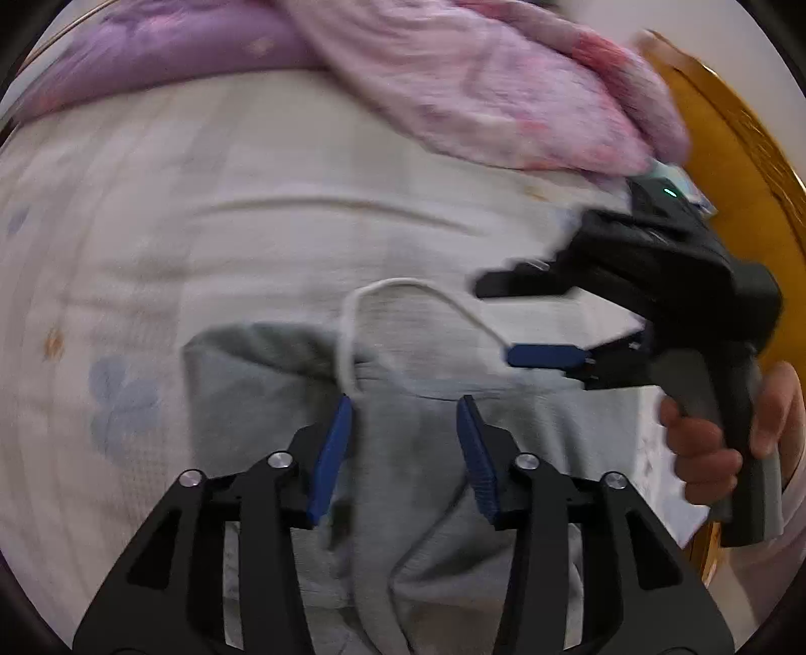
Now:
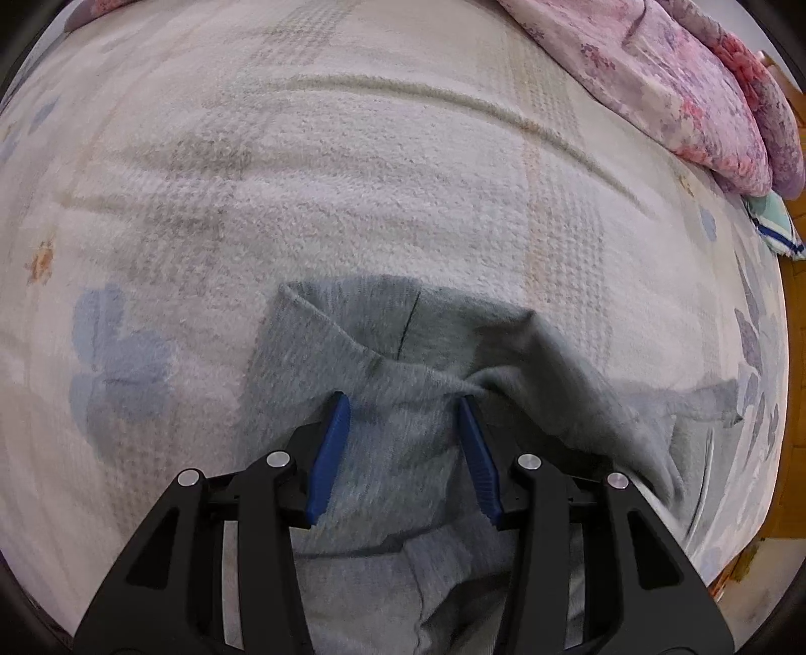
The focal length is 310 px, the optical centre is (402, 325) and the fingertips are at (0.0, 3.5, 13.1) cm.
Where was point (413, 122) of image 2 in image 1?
[279, 226]
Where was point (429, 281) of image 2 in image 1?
[293, 325]
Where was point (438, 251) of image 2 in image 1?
[295, 308]
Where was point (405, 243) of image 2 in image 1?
[275, 308]
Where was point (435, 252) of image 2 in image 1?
[293, 309]
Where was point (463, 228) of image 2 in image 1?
[311, 291]
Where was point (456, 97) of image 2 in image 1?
[307, 199]
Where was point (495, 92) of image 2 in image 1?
[337, 182]
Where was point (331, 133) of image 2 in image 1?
[230, 245]
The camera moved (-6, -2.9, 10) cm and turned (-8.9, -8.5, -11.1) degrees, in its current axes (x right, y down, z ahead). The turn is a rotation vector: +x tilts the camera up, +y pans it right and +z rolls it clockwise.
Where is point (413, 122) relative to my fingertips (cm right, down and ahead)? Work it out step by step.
In image 1: (279, 226)
Lens distortion: too large to triangulate
Depth by eye: about 15.4 cm
Right of the camera: about 0.6 cm
Down from the camera: about -12.0 cm
Offset = (right, down, depth) - fingertips = (0.6, -12.0, 15.4) - (0.0, 3.5, 13.1) = (0.6, -15.5, 2.3) cm
Between the fingers? no
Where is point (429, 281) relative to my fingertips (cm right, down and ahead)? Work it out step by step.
In image 1: (293, 325)
Lens distortion: too large to triangulate
Depth by eye: about 14.1 cm
Right of the camera = (x - centre x) * depth / focal length = (429 - 402) * 14.1 / 310 = 1.2 cm
Down from the camera = (y - centre y) * depth / focal length = (281 - 325) * 14.1 / 310 = -2.0 cm
Offset = (right, down, depth) - fingertips = (1.2, -2.0, 14.1) - (0.0, 3.5, 13.1) = (1.2, -5.5, 1.0) cm
Between the fingers? no
